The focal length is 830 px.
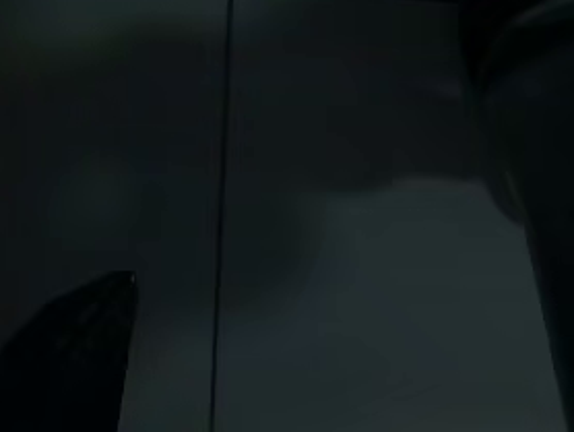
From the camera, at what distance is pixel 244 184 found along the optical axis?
56.7cm

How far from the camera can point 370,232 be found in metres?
0.569

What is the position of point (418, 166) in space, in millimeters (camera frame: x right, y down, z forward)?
(88, -33, 552)

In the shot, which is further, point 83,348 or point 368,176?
point 368,176

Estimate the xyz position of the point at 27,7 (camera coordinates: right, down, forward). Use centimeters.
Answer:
(-16.8, -13.6, 54.3)

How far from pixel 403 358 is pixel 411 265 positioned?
7.2 centimetres

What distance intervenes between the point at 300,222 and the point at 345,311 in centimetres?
7.3

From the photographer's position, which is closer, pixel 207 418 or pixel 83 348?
pixel 83 348

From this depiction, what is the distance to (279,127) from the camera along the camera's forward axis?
553 mm

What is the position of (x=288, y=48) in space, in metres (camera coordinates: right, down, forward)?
(0.001, -0.109, 0.537)

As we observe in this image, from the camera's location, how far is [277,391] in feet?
2.017

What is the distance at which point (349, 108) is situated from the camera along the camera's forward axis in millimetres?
545

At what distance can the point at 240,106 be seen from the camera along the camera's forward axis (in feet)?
1.808

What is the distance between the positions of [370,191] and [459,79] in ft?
0.311

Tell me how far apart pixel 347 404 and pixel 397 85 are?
238mm

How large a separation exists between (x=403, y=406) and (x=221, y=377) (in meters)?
0.136

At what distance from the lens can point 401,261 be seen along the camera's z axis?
0.574m

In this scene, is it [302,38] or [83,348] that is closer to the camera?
[83,348]

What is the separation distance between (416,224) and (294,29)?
154mm

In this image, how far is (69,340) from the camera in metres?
0.096

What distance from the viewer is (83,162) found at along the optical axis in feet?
1.879
